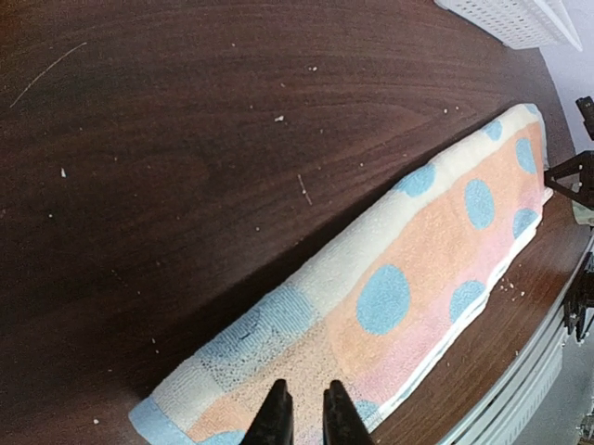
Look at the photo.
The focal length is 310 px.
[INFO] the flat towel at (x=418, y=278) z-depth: 202mm
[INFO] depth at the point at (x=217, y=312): 151mm
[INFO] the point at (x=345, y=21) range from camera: 202mm
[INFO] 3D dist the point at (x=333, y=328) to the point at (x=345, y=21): 218mm
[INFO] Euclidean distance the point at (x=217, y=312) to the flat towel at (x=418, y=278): 132mm
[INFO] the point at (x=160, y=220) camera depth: 141mm
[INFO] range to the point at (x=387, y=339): 187mm
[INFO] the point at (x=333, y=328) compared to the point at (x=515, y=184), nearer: The point at (x=333, y=328)
